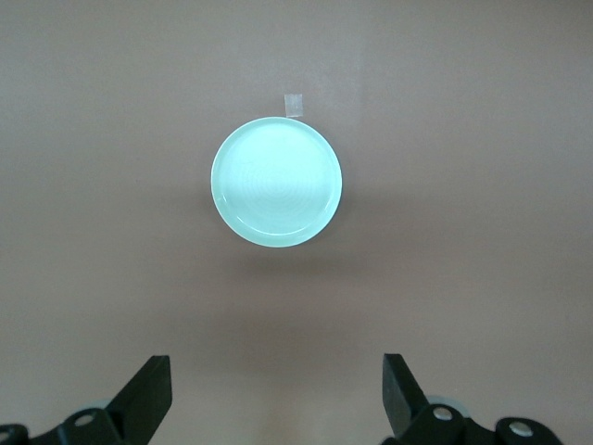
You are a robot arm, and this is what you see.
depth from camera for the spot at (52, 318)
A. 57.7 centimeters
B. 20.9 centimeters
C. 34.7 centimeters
A.
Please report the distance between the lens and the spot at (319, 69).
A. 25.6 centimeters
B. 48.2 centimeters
B.
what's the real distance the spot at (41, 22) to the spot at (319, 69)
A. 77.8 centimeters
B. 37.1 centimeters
B.
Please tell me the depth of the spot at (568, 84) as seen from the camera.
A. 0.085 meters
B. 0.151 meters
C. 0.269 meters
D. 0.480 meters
D.
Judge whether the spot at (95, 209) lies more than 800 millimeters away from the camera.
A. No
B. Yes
A.
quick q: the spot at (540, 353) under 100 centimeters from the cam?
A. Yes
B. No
A.
